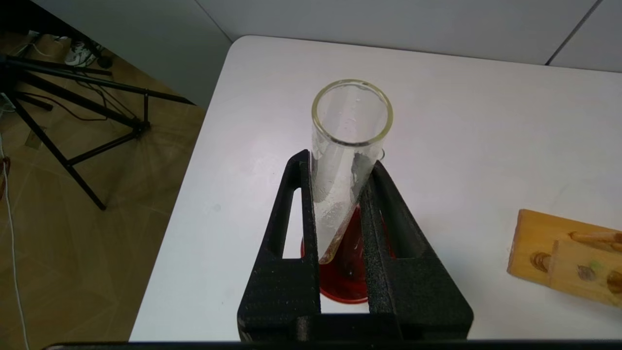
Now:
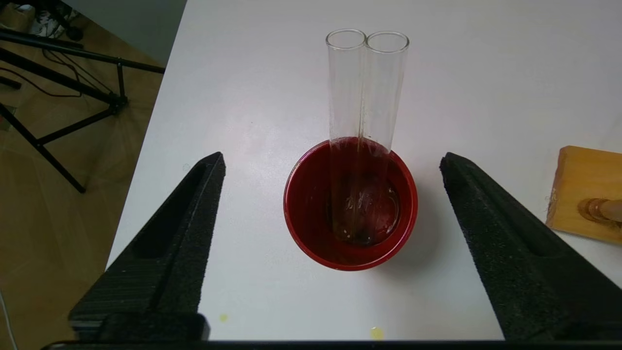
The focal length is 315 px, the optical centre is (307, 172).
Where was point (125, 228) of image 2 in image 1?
[164, 256]
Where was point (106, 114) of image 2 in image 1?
[129, 137]
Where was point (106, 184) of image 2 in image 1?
[125, 203]
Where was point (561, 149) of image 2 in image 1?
[519, 211]
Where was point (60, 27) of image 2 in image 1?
[92, 56]
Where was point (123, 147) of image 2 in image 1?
[143, 168]
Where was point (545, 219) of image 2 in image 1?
[506, 266]
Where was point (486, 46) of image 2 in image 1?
[463, 123]
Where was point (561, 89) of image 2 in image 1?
[521, 161]
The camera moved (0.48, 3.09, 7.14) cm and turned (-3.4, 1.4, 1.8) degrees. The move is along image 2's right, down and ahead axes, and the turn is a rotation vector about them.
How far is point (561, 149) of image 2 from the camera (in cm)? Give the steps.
Same point in image 1: (519, 211)
Lens distortion: small
With the camera's turn undone = (519, 211) rotated by (3.4, -1.4, -1.8) degrees = (508, 185)
Shift in x = 508 − 561 = -53 px
Pixels from centre = 508 − 307 = 201 px
Depth = (focal length × move right − pixels from centre × move ahead) / shift = (315 × 0.48 − 201 × 7.14) / (-53) = (151.2 − 1435.14) / (-53) = -1283.94 / (-53) = 24.2 cm
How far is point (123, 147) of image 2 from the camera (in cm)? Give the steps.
Same point in image 1: (143, 168)
Lens distortion: small
With the camera's turn undone = (143, 168) rotated by (3.4, -1.4, -1.8) degrees = (132, 154)
Shift in x = 132 − 123 = 9 px, too small to triangulate
Depth by eye ≈ 135.7 cm
